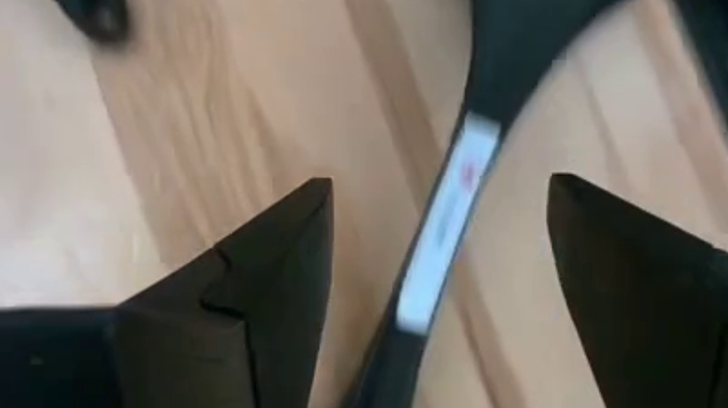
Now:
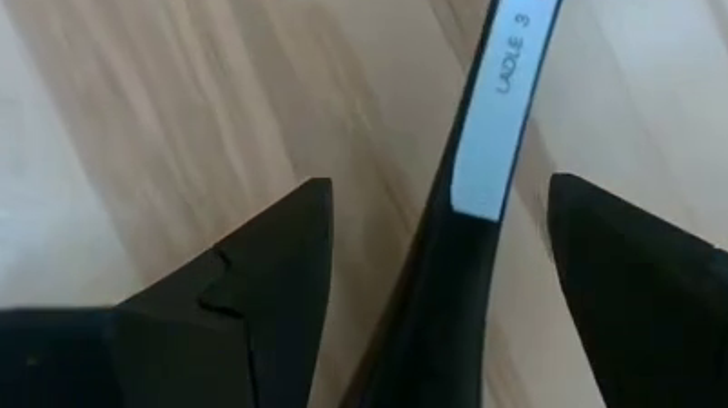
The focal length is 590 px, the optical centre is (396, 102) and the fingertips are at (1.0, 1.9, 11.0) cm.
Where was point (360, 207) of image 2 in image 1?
[342, 311]
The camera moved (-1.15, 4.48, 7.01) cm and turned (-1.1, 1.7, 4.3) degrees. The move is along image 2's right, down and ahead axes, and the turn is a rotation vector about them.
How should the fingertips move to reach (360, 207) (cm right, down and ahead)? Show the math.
In image 1: (342, 311)
Lens distortion: small
With the camera's turn undone = (342, 311) rotated by (1.1, -1.7, -4.3) degrees = (340, 303)
Shift in y = 303 - 207 = 96 px
Pixels from centre = 303 - 102 = 201 px
Depth = (focal length * move down - pixels from centre * move ahead) / shift = (590 * 4.48 - 201 * 7.01) / 96 = (2643.2 - 1409.01) / 96 = 1234.19 / 96 = 12.9 cm
Right of the camera = (x - centre x) * depth / focal length = (360 - 396) * 12.9 / 590 = -0.8 cm
Down from the camera = (y - centre y) * depth / focal length = (207 - 102) * 12.9 / 590 = 2.3 cm
From the fingertips = (right, down, depth) - fingertips = (-0.8, 2.3, 12.9) - (1.0, 1.9, 11.0) = (-1.8, 0.4, 1.9) cm
Would closing now pinch that exact spot? no
